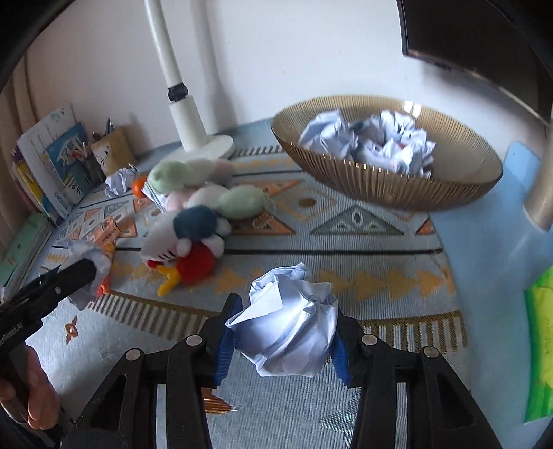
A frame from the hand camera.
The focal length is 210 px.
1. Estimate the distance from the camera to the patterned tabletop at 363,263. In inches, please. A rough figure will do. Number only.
6
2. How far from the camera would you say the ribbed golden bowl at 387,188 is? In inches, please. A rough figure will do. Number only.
5
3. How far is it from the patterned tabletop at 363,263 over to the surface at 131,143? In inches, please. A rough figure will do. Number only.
25
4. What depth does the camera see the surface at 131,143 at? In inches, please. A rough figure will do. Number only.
17
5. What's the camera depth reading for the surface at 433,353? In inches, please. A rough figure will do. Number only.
2
